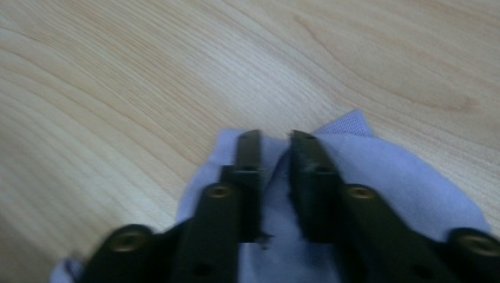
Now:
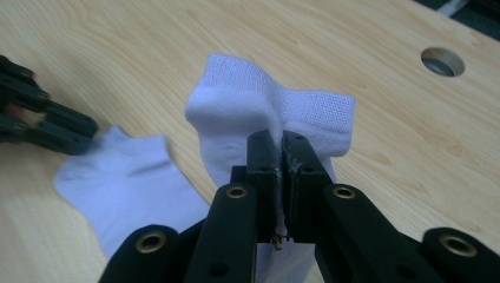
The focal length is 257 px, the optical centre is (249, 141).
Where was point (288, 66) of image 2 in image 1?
[383, 23]
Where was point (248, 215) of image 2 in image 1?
on the gripper
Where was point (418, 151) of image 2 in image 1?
out of view
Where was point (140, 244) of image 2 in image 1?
on the gripper
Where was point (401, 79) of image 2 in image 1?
out of view
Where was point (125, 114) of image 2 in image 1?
[86, 216]
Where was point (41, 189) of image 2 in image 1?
out of view
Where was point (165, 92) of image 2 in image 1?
[150, 145]
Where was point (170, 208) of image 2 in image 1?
out of view
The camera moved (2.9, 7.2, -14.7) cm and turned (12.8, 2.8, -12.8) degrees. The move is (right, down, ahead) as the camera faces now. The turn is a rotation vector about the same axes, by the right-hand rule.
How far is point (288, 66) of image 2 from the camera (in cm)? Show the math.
Match in image 1: (383, 23)
Lens distortion: small
With the camera's turn undone = (383, 23) rotated by (-12.8, -2.8, 12.8) degrees = (375, 116)
Shift in x = 375 - 288 = 87 px
Pixels from centre = 375 - 249 = 126 px
Depth = (focal length * move right - pixels from centre * move ahead) / shift = (257 * 2.9 - 126 * (-14.7)) / 87 = (745.3 - (-1852.2)) / 87 = 2597.5 / 87 = 29.9 cm
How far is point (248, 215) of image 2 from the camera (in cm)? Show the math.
Match in image 1: it moves with the camera, so can't triangulate
Estimated depth: about 6.2 cm
